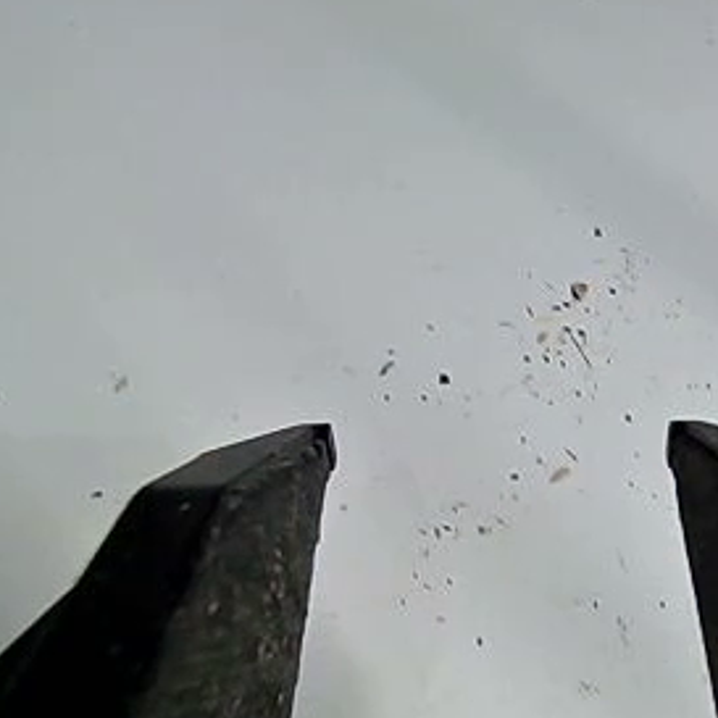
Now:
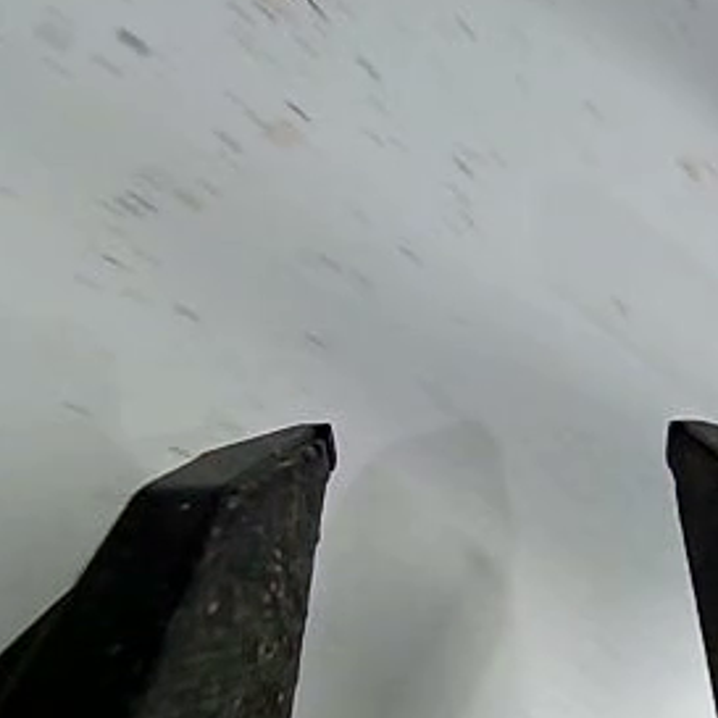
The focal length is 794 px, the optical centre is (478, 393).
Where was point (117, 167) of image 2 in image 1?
[429, 497]
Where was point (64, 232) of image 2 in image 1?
[386, 554]
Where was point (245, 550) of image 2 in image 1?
on the gripper
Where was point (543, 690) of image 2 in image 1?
out of view
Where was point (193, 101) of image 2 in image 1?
[491, 441]
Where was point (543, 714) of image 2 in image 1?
out of view
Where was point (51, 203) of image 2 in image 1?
[377, 526]
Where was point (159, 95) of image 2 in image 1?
[464, 434]
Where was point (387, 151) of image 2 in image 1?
[649, 504]
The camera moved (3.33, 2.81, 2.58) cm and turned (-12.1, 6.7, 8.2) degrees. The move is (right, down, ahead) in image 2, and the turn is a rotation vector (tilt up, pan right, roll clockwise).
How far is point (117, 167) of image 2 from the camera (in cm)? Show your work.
Match in image 1: (429, 497)
Lens distortion: small
With the camera's turn undone = (429, 497) rotated by (12.1, -6.7, -8.2) degrees = (339, 342)
Parallax in x = 339 - 117 = 222 px
Pixels from centre = 339 - 478 = -139 px
Depth = (focal length * move right - pixels from centre * move ahead) / parallax = (794 * 3.33 - (-139) * 2.58) / 222 = (2644.02 - (-358.62)) / 222 = 3002.64 / 222 = 13.5 cm
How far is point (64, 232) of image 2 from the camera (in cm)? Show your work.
Match in image 1: (386, 554)
Lens distortion: small
With the camera's turn undone = (386, 554) rotated by (12.1, -6.7, -8.2) degrees = (305, 404)
Parallax in x = 305 - 64 = 241 px
Pixels from centre = 305 - 478 = -173 px
Depth = (focal length * move right - pixels from centre * move ahead) / parallax = (794 * 3.33 - (-173) * 2.58) / 241 = (2644.02 - (-446.34)) / 241 = 3090.36 / 241 = 12.8 cm
